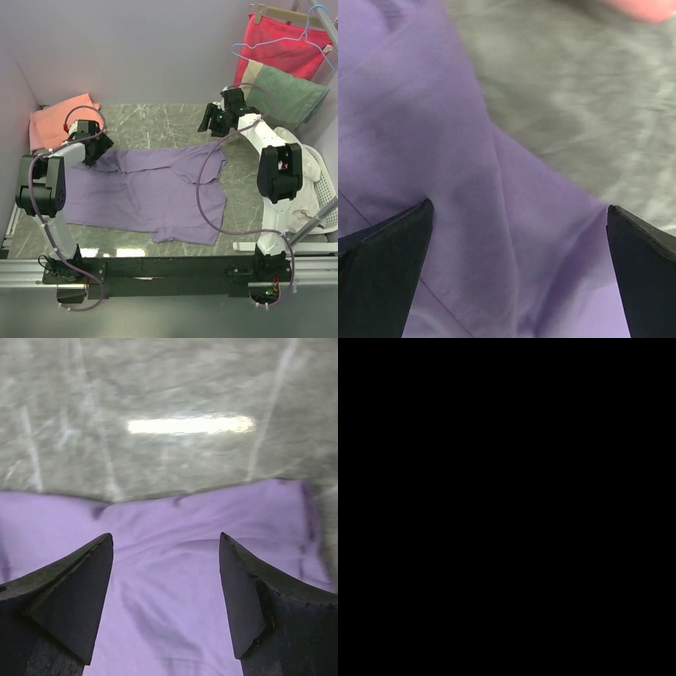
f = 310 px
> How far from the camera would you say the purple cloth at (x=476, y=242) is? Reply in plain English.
The purple cloth at (x=476, y=242) has a depth from the camera of 164 millimetres.
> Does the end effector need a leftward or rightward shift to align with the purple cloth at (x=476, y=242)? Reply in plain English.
The side of the gripper that the purple cloth at (x=476, y=242) is on is the left.
